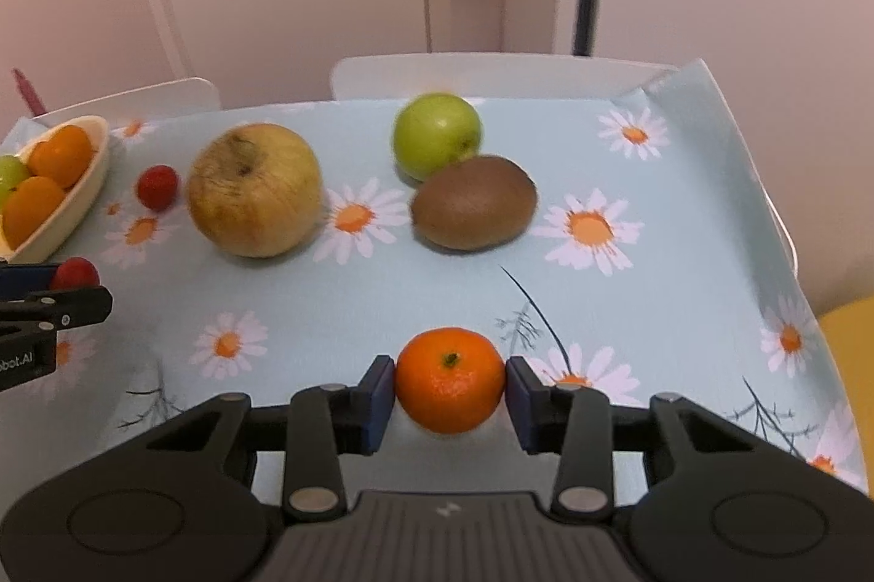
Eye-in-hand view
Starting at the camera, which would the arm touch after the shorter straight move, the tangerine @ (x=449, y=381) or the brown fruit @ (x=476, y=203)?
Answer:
the tangerine
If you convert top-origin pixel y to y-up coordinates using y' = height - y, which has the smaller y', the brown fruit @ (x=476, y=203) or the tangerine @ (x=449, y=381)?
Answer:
the tangerine
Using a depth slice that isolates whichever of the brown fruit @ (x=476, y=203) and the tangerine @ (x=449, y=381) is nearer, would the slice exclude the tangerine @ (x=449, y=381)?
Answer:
no
